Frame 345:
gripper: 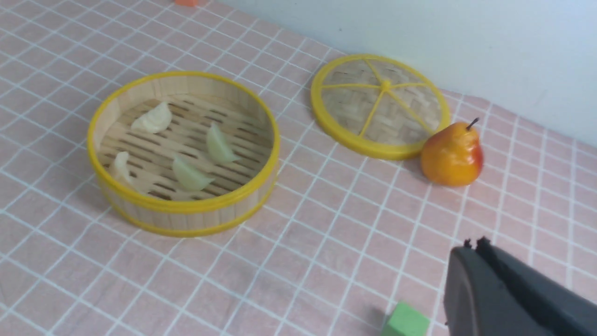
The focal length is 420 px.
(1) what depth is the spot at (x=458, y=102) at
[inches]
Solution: 26.8 inches
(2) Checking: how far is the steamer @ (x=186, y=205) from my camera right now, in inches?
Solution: 17.4 inches
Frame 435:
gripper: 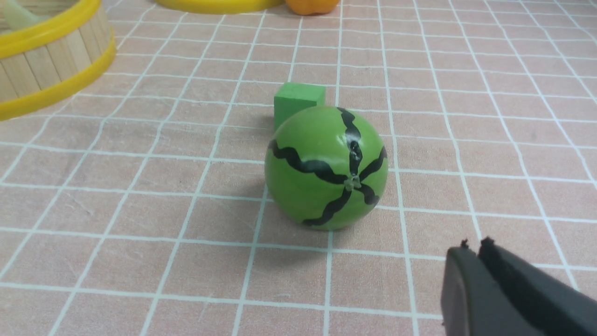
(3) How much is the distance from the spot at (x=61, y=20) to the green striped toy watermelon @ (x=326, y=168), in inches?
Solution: 10.3 inches
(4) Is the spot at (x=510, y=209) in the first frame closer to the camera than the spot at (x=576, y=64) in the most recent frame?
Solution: no
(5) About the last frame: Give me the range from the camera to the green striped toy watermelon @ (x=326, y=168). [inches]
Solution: 7.9 inches
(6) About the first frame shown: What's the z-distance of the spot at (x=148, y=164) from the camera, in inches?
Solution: 19.7 inches
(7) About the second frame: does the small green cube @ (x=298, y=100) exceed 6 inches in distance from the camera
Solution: yes
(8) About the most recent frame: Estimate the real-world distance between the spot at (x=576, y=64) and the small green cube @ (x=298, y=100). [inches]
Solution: 11.1 inches
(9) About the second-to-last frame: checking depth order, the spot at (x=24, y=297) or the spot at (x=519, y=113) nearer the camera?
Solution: the spot at (x=24, y=297)
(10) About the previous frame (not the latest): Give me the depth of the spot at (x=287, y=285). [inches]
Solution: 17.8 inches
